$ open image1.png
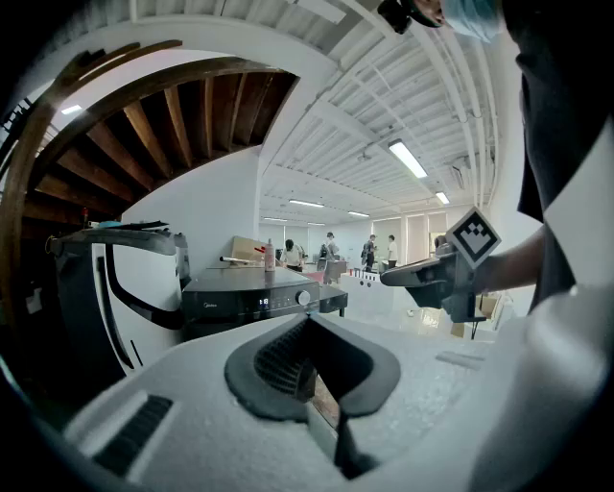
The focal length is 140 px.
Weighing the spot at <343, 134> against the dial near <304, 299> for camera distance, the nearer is the dial near <304, 299>.
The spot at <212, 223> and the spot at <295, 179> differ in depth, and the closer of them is the spot at <212, 223>.
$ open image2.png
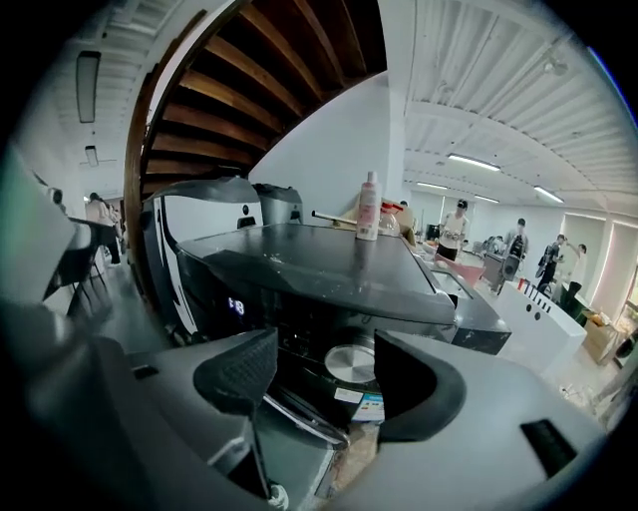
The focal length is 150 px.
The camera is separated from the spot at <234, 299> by 0.20 m.
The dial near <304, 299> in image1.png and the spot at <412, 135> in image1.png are 2.18 m apart.
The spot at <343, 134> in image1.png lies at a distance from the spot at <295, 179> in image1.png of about 1.72 m.
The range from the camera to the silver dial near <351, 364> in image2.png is 0.14 m.
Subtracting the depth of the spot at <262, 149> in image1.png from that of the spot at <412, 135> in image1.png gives -0.54 m.
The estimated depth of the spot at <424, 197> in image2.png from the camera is 4.57 m.
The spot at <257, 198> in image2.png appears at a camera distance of 0.83 m.
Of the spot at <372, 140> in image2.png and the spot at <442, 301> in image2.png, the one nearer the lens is the spot at <442, 301> in image2.png.
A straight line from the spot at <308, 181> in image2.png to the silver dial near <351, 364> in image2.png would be 1.71 m long.
